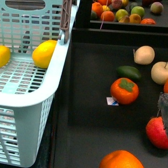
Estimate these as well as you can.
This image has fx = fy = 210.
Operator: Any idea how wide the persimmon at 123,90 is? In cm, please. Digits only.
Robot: 8.4
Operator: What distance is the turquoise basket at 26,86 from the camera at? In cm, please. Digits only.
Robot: 49.2
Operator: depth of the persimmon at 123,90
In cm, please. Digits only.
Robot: 64.6
